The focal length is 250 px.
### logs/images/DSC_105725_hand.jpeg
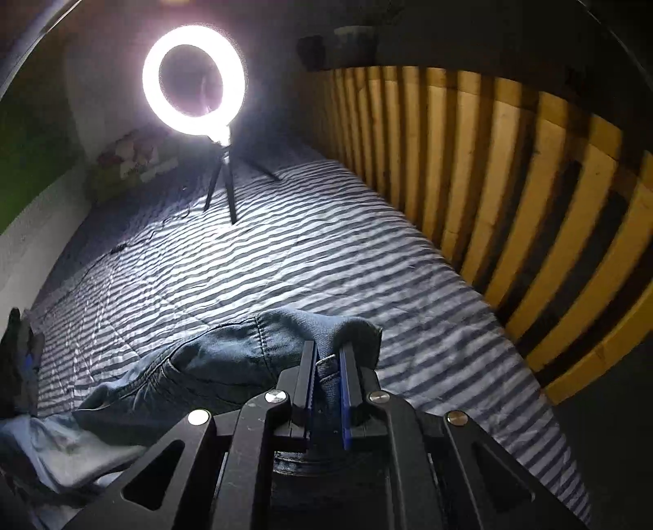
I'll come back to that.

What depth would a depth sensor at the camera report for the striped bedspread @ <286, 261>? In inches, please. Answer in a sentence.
From the lens, the striped bedspread @ <286, 261> is about 15.2 inches away.

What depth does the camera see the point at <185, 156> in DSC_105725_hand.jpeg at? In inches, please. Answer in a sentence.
The point at <185, 156> in DSC_105725_hand.jpeg appears at a camera distance of 38.8 inches.

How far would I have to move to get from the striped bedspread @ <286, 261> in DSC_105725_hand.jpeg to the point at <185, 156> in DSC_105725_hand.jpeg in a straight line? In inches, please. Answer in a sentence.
The actual distance between the striped bedspread @ <286, 261> in DSC_105725_hand.jpeg and the point at <185, 156> in DSC_105725_hand.jpeg is close to 41.1 inches.

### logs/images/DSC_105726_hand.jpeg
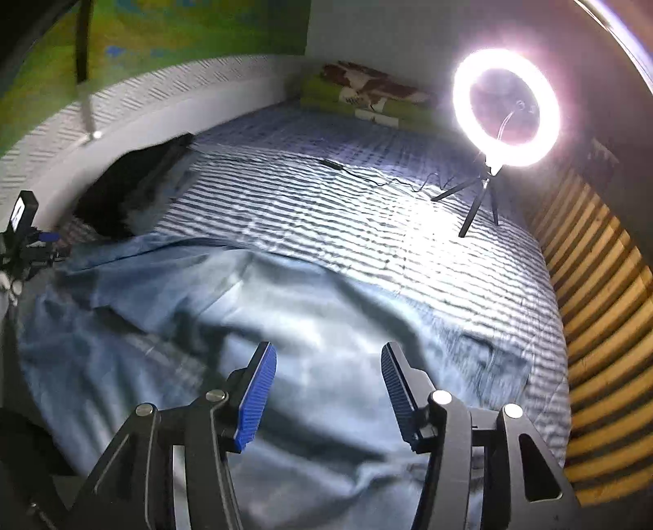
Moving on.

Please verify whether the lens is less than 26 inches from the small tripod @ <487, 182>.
Yes.

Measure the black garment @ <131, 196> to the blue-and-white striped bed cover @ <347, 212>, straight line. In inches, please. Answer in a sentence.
distance from the black garment @ <131, 196> to the blue-and-white striped bed cover @ <347, 212> is roughly 17.5 inches

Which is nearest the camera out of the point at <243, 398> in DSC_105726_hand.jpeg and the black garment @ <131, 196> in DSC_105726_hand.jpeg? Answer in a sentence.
The nearer to the camera, of the point at <243, 398> in DSC_105726_hand.jpeg and the black garment @ <131, 196> in DSC_105726_hand.jpeg, is the point at <243, 398> in DSC_105726_hand.jpeg.

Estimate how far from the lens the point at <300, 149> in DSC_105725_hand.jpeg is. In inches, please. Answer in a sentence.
From the lens, the point at <300, 149> in DSC_105725_hand.jpeg is about 29.5 inches away.

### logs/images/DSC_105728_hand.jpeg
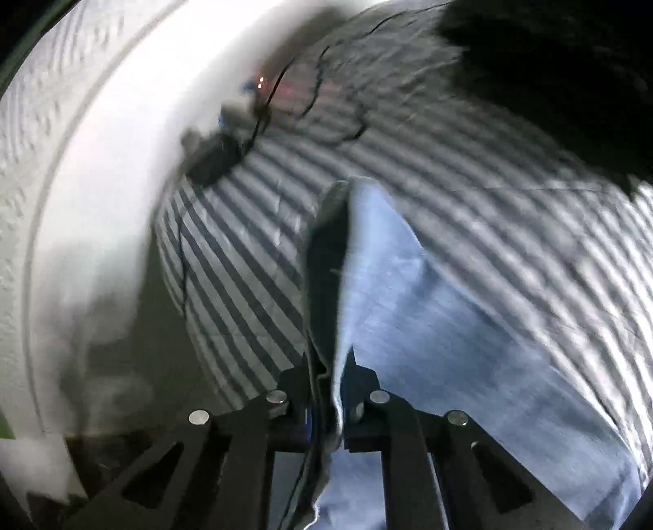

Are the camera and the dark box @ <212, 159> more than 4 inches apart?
Yes.

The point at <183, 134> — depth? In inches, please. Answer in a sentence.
From the look of it, the point at <183, 134> is 11.8 inches from the camera.

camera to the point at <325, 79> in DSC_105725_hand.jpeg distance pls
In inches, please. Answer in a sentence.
The range from the camera to the point at <325, 79> in DSC_105725_hand.jpeg is 19.9 inches.

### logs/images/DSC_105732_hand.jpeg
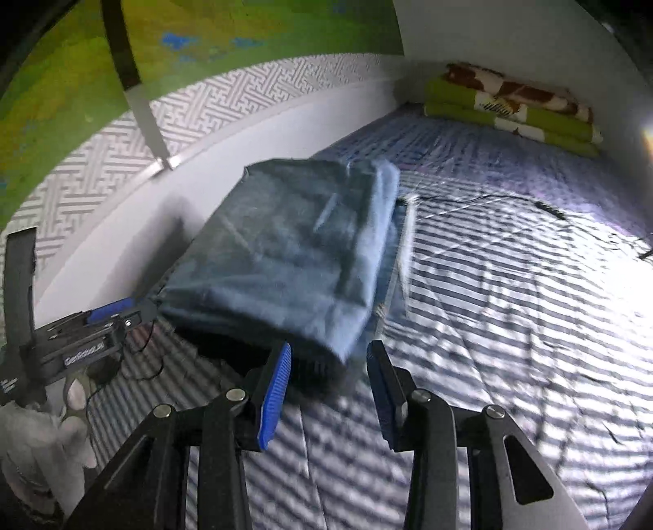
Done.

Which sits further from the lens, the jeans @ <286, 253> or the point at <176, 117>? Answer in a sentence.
Between the point at <176, 117> and the jeans @ <286, 253>, the more distant from the lens is the point at <176, 117>.

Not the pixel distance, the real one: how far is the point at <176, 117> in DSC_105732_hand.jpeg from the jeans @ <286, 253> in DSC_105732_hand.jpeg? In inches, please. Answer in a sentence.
A string stretched from the point at <176, 117> in DSC_105732_hand.jpeg to the jeans @ <286, 253> in DSC_105732_hand.jpeg would measure 16.7 inches.

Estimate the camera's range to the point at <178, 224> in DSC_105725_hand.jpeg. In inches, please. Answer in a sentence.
The estimated depth of the point at <178, 224> in DSC_105725_hand.jpeg from the camera is 21.2 inches.

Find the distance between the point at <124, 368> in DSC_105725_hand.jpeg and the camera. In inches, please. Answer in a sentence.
From the look of it, the point at <124, 368> in DSC_105725_hand.jpeg is 11.0 inches from the camera.

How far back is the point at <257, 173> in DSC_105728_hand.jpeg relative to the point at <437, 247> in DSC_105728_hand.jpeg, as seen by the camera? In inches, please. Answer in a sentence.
The difference in camera distance, the point at <257, 173> in DSC_105728_hand.jpeg minus the point at <437, 247> in DSC_105728_hand.jpeg, is 2.9 inches.

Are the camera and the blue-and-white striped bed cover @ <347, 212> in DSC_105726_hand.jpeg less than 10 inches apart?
No.

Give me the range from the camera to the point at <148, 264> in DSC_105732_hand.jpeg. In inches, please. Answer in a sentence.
Looking through the camera, the point at <148, 264> in DSC_105732_hand.jpeg is about 19.3 inches away.

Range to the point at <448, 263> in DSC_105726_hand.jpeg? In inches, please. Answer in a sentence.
The depth at the point at <448, 263> in DSC_105726_hand.jpeg is 16.4 inches.

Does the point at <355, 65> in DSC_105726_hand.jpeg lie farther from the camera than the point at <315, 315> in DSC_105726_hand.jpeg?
Yes.

